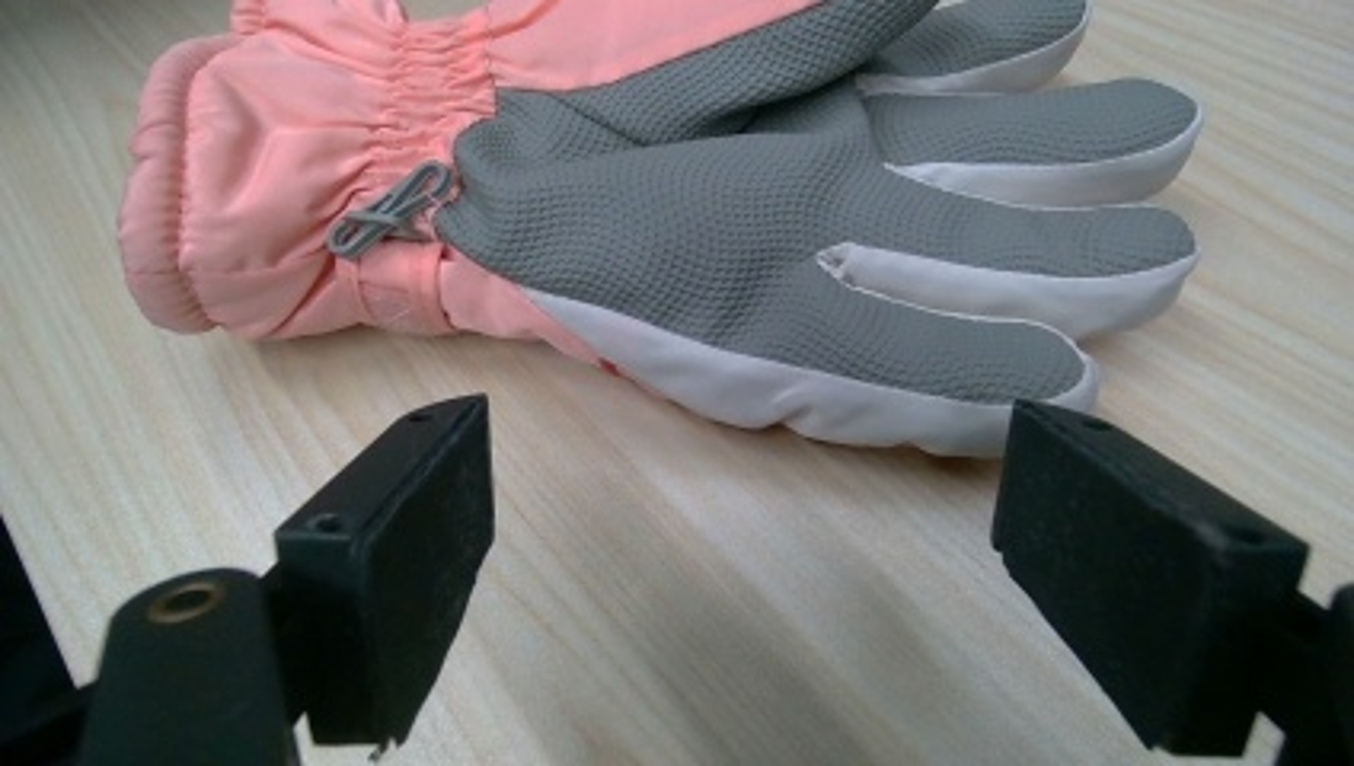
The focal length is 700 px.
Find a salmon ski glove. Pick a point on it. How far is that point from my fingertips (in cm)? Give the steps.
Where the fingertips would meet: pixel (730, 423), depth ≈ 11.2 cm
Salmon ski glove: pixel (716, 193), depth ≈ 12.8 cm
Forward = object depth − fingertip depth = 12.8 − 11.2 = 1.6 cm
Right of the fingertips ≈ -0.1 cm
Down from the fingertips ≈ -4.1 cm
Straight-line distance = √(forward² + right² + down²) = √(1.6² + (-0.1)² + (-4.1)²) = 4.4 cm
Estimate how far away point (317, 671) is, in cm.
6.5
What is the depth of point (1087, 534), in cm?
7.6
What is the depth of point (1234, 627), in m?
0.062
